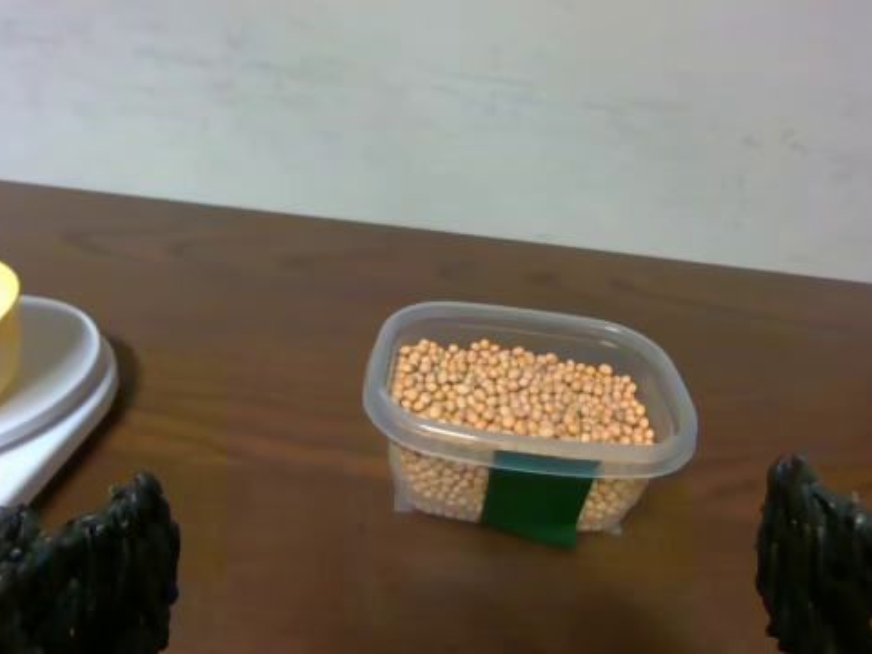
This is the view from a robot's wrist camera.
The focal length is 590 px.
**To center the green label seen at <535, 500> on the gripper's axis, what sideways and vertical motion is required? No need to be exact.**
The in-plane displacement from the gripper axis to the green label seen at <535, 500> amounts to 1 in right and 5 in down.

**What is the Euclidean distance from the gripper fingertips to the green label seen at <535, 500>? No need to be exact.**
About 7 in from the green label seen at <535, 500>.

